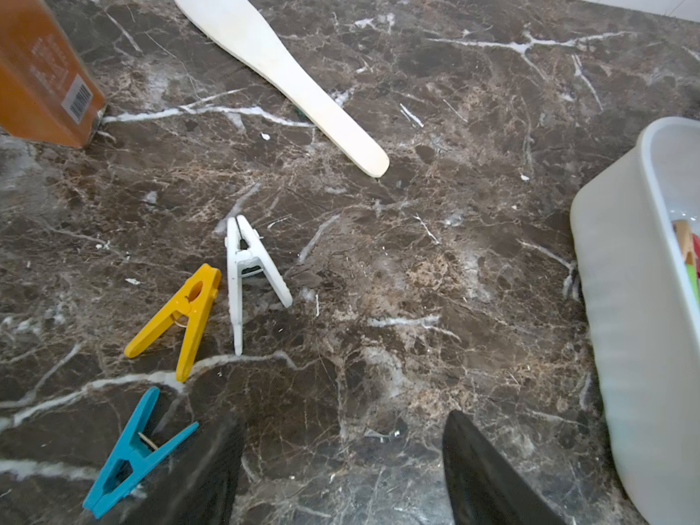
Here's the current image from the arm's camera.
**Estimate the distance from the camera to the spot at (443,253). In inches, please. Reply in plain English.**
That's 8.2 inches.

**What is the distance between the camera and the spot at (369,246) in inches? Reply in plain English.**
Approximately 7.8 inches.

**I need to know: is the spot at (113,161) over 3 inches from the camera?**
yes

